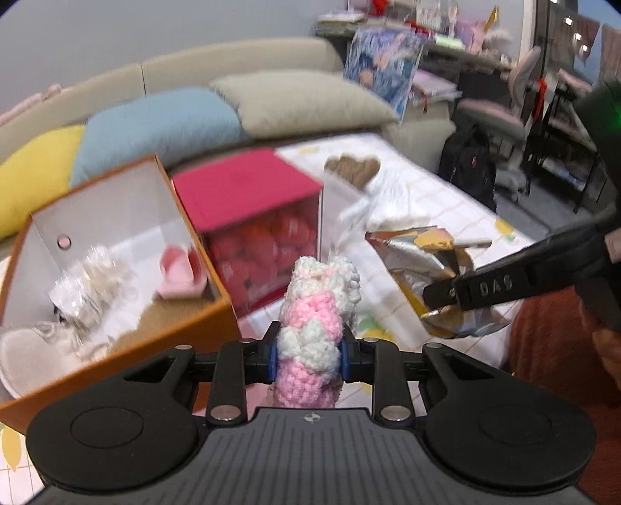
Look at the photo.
I need to know: is point 113,110 over 100 cm from the camera? Reply YES or NO.
NO.

I need to know: is point 250,348 over 6 cm from the camera? Reply YES or NO.
YES.

I need to know: is point 424,253 over 9 cm from the camera? Reply YES or NO.
YES.

I need to know: is point 137,385 over 3.4 cm from the camera? Reply YES or NO.
YES.

I need to know: is point 464,134 over 40 cm from the camera? Reply YES or NO.
YES.

I need to know: is point 238,394 over 20 cm from the camera? Reply YES or NO.
NO.

Could you estimate how far point 191,209 is from the camera?
Approx. 22.7 cm.

